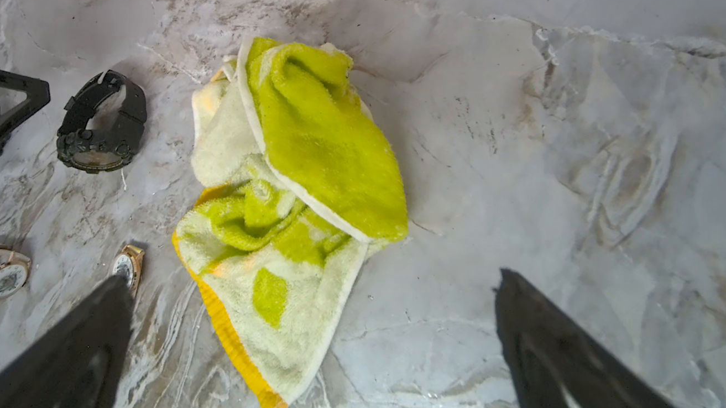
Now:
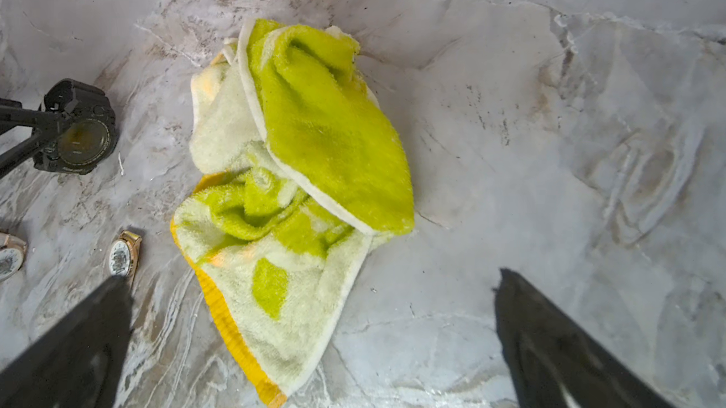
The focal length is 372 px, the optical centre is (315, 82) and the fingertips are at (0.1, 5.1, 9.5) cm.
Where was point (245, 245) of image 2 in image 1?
[245, 255]
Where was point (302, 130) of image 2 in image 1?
[299, 143]
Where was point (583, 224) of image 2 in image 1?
[568, 228]
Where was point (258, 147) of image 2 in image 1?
[257, 159]
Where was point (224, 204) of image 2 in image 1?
[225, 216]
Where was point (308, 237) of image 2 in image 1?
[306, 246]
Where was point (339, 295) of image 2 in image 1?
[337, 302]
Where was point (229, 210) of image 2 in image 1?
[230, 222]
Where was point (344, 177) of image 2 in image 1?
[340, 187]
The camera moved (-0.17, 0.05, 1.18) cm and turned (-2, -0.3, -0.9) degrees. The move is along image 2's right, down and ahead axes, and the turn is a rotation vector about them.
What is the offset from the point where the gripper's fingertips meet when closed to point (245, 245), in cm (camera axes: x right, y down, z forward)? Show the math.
Match in image 1: (245, 255)
Lens distortion: small
Without the rotation = (245, 255) rotated by (2, 0.3, 0.9) degrees = (246, 238)
Disparity in y = 238 - 245 = -7 px, too small to triangulate
Estimated depth ≈ 24.0 cm
Right of the camera ≈ -4.5 cm
Down from the camera ≈ 9.8 cm
Offset = (right, down, depth) - fingertips = (-4.5, 9.8, 24.0) - (0.1, 5.1, 9.5) = (-4.6, 4.7, 14.5) cm
Would the fingertips close on that exact spot? no
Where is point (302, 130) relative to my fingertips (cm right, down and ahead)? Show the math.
Match in image 1: (299, 143)
Lens distortion: small
Without the rotation = (299, 143) rotated by (2, 0.3, 0.9) degrees = (300, 129)
Disparity in x = 300 - 302 = -2 px, too small to triangulate
Estimated depth ≈ 20.9 cm
Right of the camera ≈ -0.7 cm
Down from the camera ≈ 2.5 cm
Offset = (right, down, depth) - fingertips = (-0.7, 2.5, 20.9) - (0.1, 5.1, 9.5) = (-0.8, -2.6, 11.4) cm
Would the fingertips close on that exact spot? no
